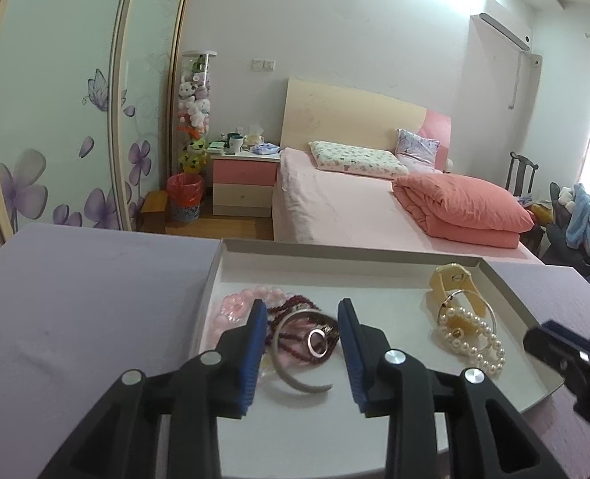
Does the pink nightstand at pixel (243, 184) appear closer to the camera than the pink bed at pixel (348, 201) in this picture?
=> No
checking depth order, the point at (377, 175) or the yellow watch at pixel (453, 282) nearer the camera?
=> The yellow watch at pixel (453, 282)
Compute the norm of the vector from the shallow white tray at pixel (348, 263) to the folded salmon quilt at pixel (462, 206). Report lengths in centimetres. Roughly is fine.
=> 102 centimetres
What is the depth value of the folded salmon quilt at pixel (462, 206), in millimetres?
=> 1013 millimetres
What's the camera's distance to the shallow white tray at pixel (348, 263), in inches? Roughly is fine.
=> 11 inches
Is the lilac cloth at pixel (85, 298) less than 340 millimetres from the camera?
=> Yes
